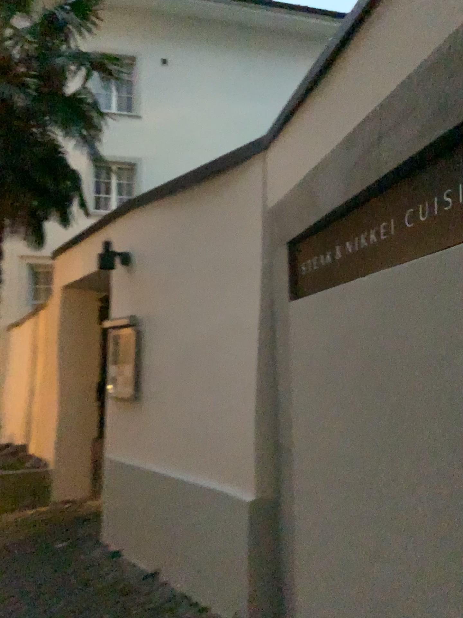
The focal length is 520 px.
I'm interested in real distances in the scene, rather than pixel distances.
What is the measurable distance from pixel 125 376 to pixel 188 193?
1.35 meters

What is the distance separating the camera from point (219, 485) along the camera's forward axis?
2.78 m

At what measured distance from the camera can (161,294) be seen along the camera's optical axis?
3.48m

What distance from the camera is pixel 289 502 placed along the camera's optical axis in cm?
237

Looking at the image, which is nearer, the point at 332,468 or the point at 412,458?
the point at 412,458

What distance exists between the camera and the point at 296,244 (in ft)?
7.89

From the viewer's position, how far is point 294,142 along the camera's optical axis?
240 cm

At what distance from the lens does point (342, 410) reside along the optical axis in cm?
185

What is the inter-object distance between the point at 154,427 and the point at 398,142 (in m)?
2.45

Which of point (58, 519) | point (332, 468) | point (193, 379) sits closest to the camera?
point (332, 468)

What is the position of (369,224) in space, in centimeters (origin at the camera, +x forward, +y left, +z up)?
(180, -48, 27)

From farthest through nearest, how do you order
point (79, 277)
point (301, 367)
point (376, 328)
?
point (79, 277) → point (301, 367) → point (376, 328)

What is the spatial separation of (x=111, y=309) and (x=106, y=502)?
141 cm

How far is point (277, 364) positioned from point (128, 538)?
1797 millimetres

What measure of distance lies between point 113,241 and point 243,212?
5.20 ft

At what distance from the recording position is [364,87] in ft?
5.68

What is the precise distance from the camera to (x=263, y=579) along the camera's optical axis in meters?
2.51

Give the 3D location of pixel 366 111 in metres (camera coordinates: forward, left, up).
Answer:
(1.70, -0.45, 0.63)

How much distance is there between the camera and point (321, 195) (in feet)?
6.88

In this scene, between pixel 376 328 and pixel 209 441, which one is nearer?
pixel 376 328

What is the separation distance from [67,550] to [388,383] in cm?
307

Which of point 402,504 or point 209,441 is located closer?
point 402,504

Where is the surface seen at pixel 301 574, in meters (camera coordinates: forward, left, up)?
(2.20, -0.30, -1.16)
